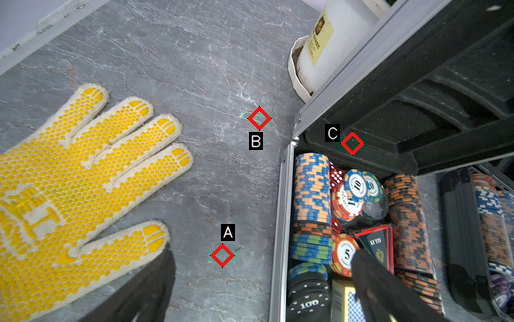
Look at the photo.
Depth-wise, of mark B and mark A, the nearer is mark A.
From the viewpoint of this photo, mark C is 227 mm away.
